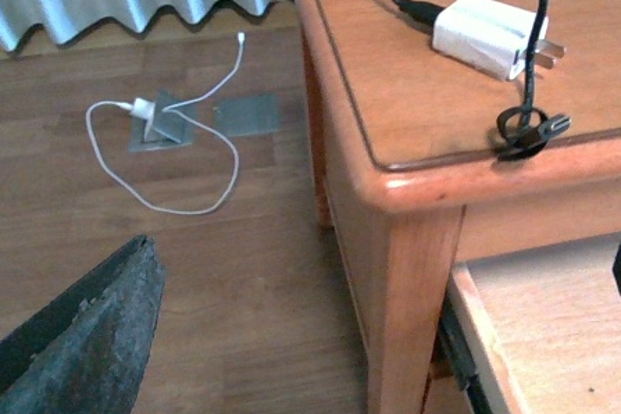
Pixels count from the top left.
the drawer seen at (532, 328) side relative to gripper (left/right): right
forward gripper travel left to the drawer seen at (532, 328): 20.2 centimeters
